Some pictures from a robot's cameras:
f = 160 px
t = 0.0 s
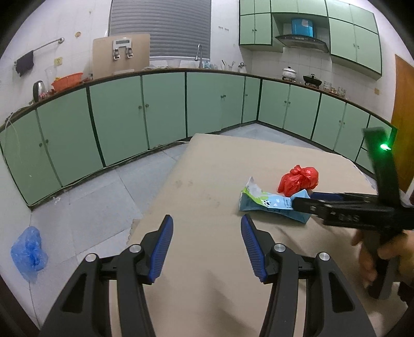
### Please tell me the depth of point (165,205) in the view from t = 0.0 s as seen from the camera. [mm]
234 mm

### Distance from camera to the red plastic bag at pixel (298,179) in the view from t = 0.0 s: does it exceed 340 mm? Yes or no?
no

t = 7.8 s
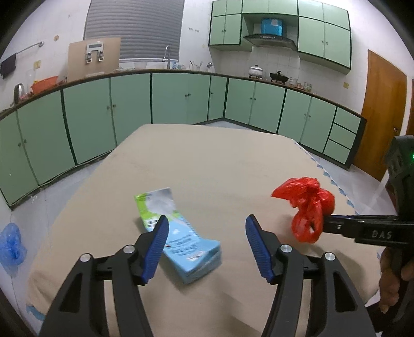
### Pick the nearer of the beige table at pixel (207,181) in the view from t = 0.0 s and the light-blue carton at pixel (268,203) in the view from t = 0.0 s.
the light-blue carton

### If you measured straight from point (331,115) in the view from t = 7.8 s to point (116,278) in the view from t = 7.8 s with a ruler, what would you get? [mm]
2255 mm

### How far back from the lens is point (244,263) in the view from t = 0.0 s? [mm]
160 mm

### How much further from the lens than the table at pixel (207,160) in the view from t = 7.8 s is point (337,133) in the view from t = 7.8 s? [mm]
1116 mm

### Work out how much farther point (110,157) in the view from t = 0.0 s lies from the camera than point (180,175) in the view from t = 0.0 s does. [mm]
840 mm

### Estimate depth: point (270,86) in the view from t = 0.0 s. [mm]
1916 mm

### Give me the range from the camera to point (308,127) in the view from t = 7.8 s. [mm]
1702 mm

